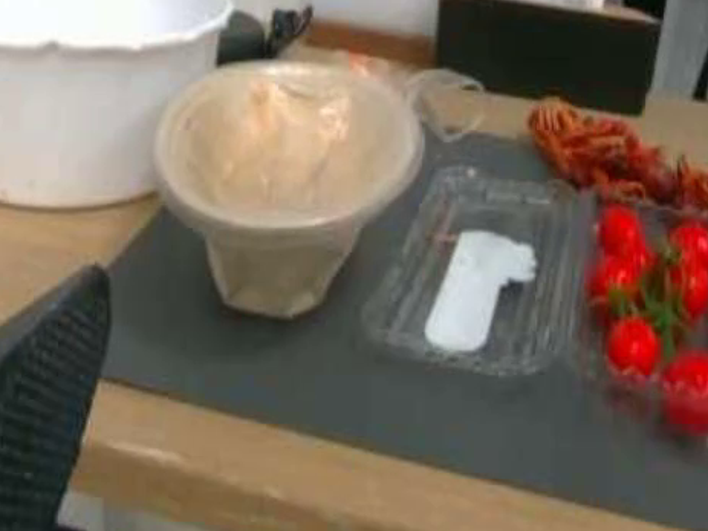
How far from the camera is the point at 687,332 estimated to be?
1.417 feet

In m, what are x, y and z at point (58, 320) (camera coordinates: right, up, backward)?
(-0.042, -0.006, -0.107)

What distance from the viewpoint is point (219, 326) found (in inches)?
16.29

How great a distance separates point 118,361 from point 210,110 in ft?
0.478

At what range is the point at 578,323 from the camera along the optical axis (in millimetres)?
422

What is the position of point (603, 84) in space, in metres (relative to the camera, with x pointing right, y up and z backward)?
(0.267, 0.145, -0.789)

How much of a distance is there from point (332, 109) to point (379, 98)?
0.124 ft

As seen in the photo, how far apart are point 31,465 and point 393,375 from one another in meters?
0.300

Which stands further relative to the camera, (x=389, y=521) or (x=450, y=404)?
(x=450, y=404)

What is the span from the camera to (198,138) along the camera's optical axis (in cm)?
45.2

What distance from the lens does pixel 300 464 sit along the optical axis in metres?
0.337

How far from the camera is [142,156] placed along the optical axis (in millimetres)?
506

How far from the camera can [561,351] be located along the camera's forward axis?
399 mm

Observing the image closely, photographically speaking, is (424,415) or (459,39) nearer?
(424,415)

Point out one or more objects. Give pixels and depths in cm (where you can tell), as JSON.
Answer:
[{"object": "big white bowl", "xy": [52, 69], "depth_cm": 44.6}, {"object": "round beige lidded bowl", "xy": [283, 152], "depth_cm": 50.3}, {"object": "clear tray", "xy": [528, 322]}]

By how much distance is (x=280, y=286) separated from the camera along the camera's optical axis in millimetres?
404

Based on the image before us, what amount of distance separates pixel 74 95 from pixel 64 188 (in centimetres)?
5.4

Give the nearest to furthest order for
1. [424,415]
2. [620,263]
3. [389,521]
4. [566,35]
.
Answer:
1. [389,521]
2. [424,415]
3. [620,263]
4. [566,35]
